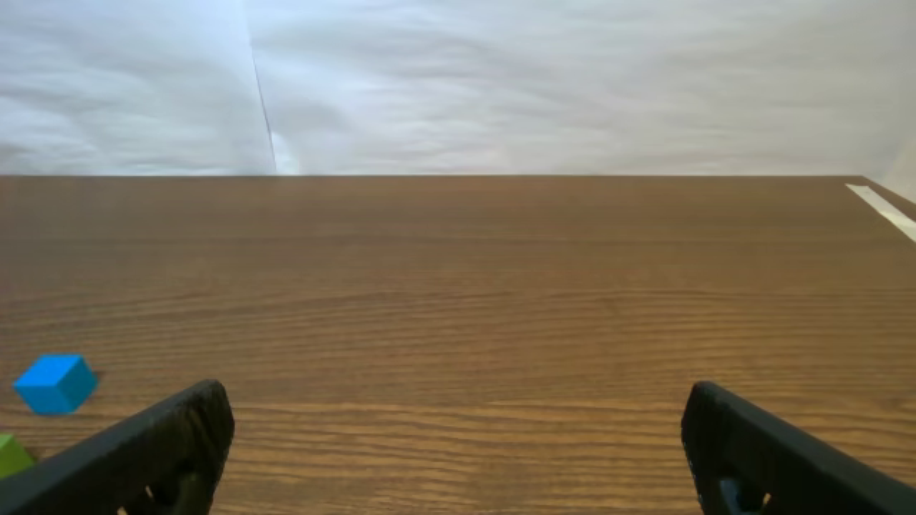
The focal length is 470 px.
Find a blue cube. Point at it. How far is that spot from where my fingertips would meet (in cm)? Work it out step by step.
Where the fingertips would meet: pixel (457, 406), depth ~ 9.9 cm
Blue cube: pixel (55, 385), depth ~ 29.2 cm
Forward = object depth - fingertip depth = 29.2 - 9.9 = 19.3 cm
Right of the fingertips ~ -25.2 cm
Down from the fingertips ~ 4.7 cm
Total distance = sqrt(forward**2 + right**2 + down**2) = sqrt(19.3**2 + (-25.2)**2 + 4.7**2) = 32.1 cm
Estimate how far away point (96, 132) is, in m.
0.603
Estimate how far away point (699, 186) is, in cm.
61.3
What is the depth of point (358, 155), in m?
0.621
